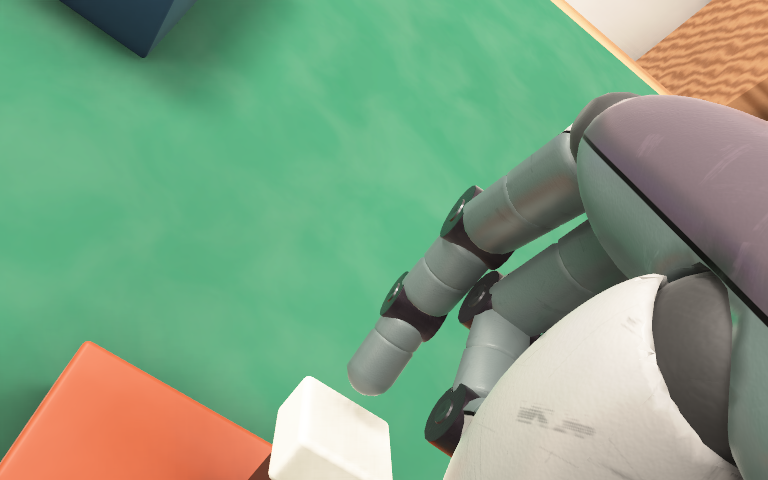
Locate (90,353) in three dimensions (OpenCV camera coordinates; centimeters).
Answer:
(-9.1, 3.5, 22.4)

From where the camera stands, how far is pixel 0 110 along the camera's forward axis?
29.5 cm

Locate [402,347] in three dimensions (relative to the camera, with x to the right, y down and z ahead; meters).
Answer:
(0.005, 0.029, 0.193)

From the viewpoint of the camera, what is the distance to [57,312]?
27.0cm

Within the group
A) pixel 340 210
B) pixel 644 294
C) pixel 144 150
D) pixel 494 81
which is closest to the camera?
pixel 644 294

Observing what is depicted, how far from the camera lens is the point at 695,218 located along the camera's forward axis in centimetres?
8.7

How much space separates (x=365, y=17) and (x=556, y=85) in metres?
0.177

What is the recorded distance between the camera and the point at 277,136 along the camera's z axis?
0.373m

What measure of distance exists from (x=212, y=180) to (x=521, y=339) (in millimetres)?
207

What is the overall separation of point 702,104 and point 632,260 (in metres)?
0.028

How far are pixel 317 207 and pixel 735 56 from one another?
5.017 ft

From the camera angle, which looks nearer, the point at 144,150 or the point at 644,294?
the point at 644,294

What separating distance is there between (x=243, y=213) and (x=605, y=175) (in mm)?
251

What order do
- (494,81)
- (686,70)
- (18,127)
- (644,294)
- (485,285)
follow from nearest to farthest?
1. (644,294)
2. (485,285)
3. (18,127)
4. (494,81)
5. (686,70)

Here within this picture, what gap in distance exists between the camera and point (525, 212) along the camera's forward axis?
5.98 inches

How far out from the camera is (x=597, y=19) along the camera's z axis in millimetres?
2046

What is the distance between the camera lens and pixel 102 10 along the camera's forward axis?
33.2 cm

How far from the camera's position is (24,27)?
1.047 feet

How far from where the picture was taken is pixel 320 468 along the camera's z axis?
183mm

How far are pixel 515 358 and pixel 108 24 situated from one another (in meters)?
0.265

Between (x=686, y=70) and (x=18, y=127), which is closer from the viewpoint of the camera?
(x=18, y=127)

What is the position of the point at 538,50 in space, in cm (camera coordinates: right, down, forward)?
(12.2, -14.9, 57.2)

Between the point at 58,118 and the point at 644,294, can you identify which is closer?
the point at 644,294
